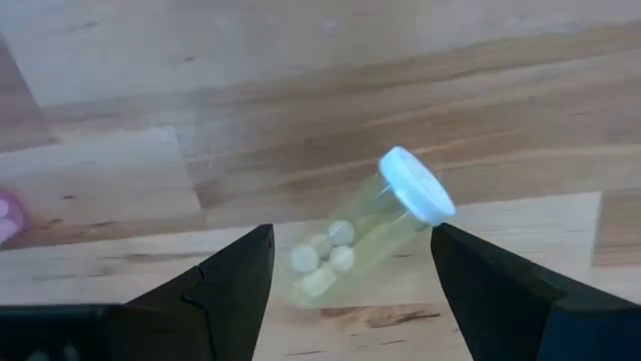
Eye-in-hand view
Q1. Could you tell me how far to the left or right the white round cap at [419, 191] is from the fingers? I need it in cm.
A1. Right: 1.6 centimetres

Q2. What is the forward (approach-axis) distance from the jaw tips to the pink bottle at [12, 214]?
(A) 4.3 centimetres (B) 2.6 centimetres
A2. B

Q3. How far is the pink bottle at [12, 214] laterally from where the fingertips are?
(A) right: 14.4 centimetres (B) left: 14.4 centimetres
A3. B

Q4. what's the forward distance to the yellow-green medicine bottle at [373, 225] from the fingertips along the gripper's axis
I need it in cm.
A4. 0.8 centimetres

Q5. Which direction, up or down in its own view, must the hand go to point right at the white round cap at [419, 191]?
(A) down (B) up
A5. B

